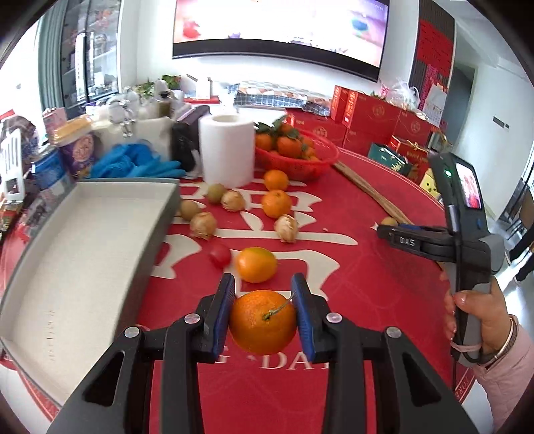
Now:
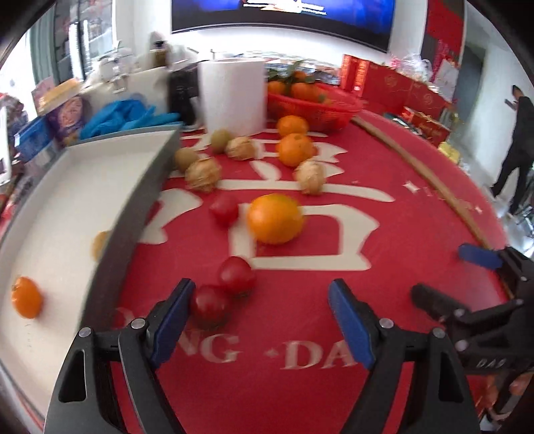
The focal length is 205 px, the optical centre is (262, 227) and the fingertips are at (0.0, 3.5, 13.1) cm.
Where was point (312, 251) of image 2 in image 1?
[284, 287]
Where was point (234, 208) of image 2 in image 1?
[227, 255]
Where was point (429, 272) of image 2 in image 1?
[380, 302]
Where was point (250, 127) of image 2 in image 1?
[241, 179]
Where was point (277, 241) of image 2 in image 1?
[257, 281]
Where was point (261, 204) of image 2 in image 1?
[245, 255]
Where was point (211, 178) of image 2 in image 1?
[208, 230]
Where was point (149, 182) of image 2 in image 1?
[160, 228]
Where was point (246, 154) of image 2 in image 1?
[236, 207]
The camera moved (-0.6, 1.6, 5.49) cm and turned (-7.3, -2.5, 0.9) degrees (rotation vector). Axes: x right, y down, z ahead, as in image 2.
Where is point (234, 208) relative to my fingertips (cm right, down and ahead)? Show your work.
Match in image 1: (227, 255)
Lens distortion: small
Without the rotation = (227, 255) rotated by (7.3, 2.5, -0.9) degrees = (237, 229)
Parallax in y = 229 - 208 = 21 px
Pixels from centre = 229 - 227 = 2 px
Depth = (focal length * move down - pixels from centre * move ahead) / parallax = (205 * 1.6 - 2 * 5.49) / 21 = (328 - 10.98) / 21 = 317.02 / 21 = 15.1 cm
Right of the camera = (x - centre x) * depth / focal length = (234 - 262) * 15.1 / 205 = -2.1 cm
Down from the camera = (y - centre y) * depth / focal length = (208 - 227) * 15.1 / 205 = -1.4 cm
Offset = (right, down, depth) - fingertips = (-2.1, -1.4, 15.1) - (0.0, 3.5, 13.1) = (-2.1, -4.9, 2.0) cm
Between the fingers? no
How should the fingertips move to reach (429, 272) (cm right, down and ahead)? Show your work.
Match in image 1: (380, 302)
Lens distortion: too large to triangulate
Depth by eye: about 13.2 cm
Right of the camera: about 14.6 cm
Down from the camera: about 3.9 cm
Offset = (right, down, depth) - fingertips = (14.6, 3.9, 13.2) - (0.0, 3.5, 13.1) = (14.6, 0.4, 0.1) cm
Between the fingers? no
